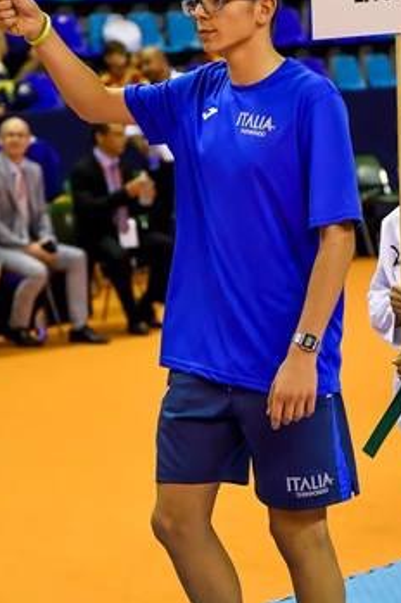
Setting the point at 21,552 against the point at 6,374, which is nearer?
the point at 21,552

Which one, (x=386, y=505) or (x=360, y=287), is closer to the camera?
(x=386, y=505)

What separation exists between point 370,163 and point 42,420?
644 centimetres

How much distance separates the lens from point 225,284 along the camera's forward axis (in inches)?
148

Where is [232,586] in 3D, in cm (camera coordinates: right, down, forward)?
(8, 67, 387)

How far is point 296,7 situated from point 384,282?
13.3 meters

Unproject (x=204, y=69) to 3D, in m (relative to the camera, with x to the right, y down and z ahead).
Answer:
(0.01, -0.56, 3.97)

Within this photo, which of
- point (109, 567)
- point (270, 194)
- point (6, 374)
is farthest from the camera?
point (6, 374)

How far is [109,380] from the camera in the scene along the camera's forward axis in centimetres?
931

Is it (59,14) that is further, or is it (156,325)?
(59,14)

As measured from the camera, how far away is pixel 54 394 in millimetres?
8965

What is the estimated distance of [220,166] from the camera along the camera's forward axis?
3743 mm

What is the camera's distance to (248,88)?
3.78m

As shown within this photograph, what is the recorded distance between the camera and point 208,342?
379 cm

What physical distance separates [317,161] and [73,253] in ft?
24.0

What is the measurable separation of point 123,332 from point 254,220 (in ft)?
24.5

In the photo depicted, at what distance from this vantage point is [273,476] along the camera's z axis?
3.74 meters

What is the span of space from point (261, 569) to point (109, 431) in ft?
7.92

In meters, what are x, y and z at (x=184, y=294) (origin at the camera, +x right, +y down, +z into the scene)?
(-0.04, -0.02, 3.87)

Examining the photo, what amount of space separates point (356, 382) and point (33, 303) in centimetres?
266

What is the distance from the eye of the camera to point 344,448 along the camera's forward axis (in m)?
3.82

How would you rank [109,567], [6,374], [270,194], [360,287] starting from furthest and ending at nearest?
[360,287]
[6,374]
[109,567]
[270,194]

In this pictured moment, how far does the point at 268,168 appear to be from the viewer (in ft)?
12.1
